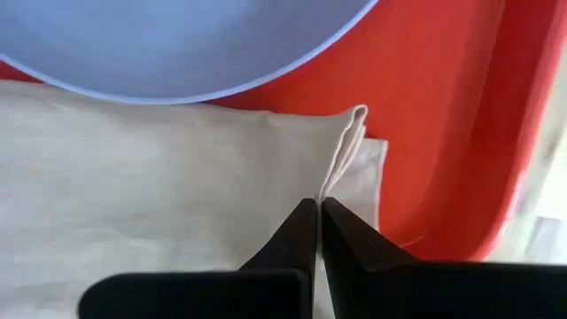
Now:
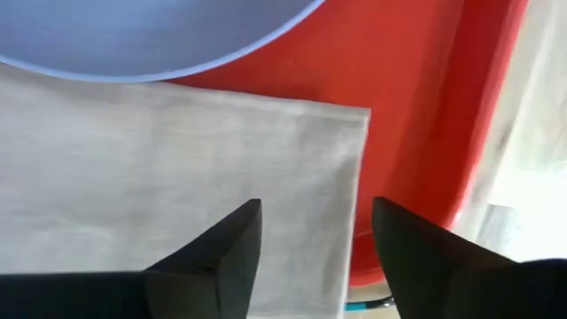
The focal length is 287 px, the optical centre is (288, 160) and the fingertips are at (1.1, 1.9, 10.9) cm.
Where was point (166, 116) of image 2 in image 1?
[208, 135]
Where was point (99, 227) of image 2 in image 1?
[150, 239]
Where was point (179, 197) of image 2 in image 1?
[222, 211]
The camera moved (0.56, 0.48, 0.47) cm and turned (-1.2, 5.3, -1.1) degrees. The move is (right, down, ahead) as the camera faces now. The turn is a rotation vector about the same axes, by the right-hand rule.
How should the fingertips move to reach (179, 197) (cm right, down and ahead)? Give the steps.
In image 1: (222, 211)
Lens distortion: small
With the camera's turn undone = (222, 211) rotated by (1.2, -5.3, 1.1) degrees = (193, 205)
Disparity in x = 193 - 179 = 14 px
Pixels from centre = 193 - 288 = -95 px
Depth = (focal length * move right - pixels from centre * move ahead) / disparity = (287 * 0.56 - (-95) * 0.47) / 14 = (160.72 - (-44.65)) / 14 = 205.37 / 14 = 14.7 cm
Right of the camera = (x - centre x) * depth / focal length = (179 - 288) * 14.7 / 287 = -5.6 cm
Down from the camera = (y - centre y) * depth / focal length = (197 - 160) * 14.7 / 287 = 1.9 cm
Offset = (right, down, depth) - fingertips = (-5.6, 1.9, 14.7) - (1.1, 1.9, 10.9) = (-6.7, 0.0, 3.8) cm
Would closing now pinch that exact spot? no
